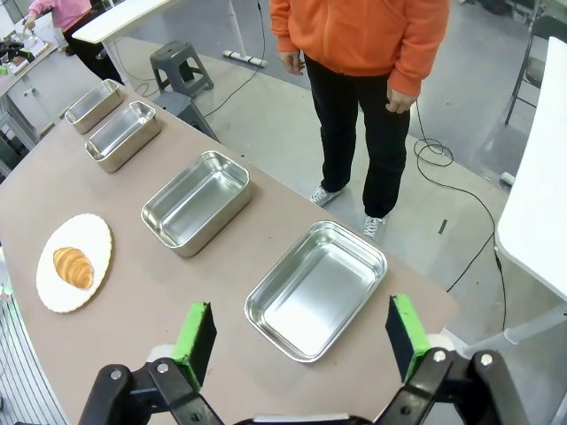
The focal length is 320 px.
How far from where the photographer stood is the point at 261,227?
53.8 centimetres

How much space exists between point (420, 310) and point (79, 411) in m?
0.596

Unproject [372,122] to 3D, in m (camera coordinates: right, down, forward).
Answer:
(0.287, -0.313, 0.978)

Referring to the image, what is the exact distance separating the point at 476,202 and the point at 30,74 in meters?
3.128

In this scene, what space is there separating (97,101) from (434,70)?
7.469ft

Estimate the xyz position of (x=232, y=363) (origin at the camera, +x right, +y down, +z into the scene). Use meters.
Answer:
(-0.074, 0.210, 0.428)

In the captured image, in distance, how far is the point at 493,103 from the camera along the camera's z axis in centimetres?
183.6

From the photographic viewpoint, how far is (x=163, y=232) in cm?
55.7

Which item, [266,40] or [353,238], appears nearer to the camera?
[353,238]

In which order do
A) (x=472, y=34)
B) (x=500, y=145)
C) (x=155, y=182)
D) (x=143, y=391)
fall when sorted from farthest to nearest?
(x=472, y=34) > (x=500, y=145) > (x=155, y=182) > (x=143, y=391)

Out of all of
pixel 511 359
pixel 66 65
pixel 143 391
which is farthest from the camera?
pixel 66 65

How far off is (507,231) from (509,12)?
4090 millimetres

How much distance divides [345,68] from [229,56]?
7.048 ft

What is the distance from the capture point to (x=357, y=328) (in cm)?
42.9

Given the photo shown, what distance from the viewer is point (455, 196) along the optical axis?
1.518 metres

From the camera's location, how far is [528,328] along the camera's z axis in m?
0.646

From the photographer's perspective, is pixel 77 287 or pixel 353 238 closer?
pixel 353 238

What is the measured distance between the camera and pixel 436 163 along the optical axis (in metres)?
1.641

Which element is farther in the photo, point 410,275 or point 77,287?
point 77,287

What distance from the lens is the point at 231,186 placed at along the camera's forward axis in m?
0.595

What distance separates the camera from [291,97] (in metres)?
2.129

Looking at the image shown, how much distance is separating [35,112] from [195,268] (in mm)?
2401

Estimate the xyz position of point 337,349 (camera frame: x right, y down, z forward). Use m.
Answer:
(0.075, 0.182, 0.418)
